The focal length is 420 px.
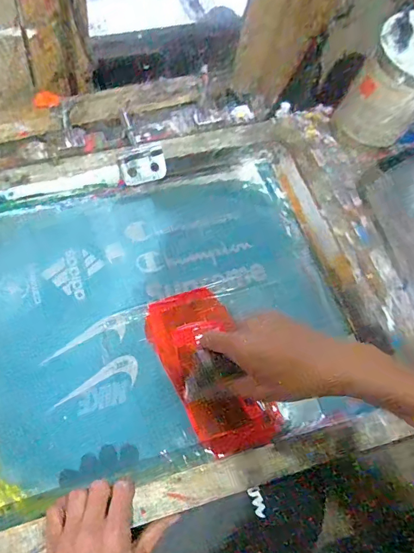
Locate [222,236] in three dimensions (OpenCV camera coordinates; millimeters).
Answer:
(17, -51, 603)

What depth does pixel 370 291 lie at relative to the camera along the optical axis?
0.562m

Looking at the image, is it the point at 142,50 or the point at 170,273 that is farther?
the point at 142,50

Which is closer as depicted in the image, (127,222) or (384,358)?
(384,358)

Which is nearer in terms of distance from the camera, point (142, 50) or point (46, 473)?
point (46, 473)

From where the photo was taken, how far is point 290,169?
654 millimetres

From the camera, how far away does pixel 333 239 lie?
59.6 cm

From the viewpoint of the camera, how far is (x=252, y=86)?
94.7 cm

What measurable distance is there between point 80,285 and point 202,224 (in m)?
0.188

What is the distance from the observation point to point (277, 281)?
1.934ft

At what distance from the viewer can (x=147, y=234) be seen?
0.577 m

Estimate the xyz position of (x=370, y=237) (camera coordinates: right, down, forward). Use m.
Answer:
(0.230, -0.049, 0.664)

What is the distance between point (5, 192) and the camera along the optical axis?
1.790ft

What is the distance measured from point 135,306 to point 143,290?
0.086ft

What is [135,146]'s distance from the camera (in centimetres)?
59.7

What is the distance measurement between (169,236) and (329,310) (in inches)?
9.29

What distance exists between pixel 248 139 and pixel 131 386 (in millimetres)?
403

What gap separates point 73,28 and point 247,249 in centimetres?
43.7

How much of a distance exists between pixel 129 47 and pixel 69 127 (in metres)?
0.344

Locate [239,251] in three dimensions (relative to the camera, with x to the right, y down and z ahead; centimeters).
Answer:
(3.9, -2.9, 59.8)

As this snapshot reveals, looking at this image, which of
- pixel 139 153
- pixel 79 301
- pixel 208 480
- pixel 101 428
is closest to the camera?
pixel 208 480

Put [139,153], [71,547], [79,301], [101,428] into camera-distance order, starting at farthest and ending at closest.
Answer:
[139,153] → [79,301] → [101,428] → [71,547]

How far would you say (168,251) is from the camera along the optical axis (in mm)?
569
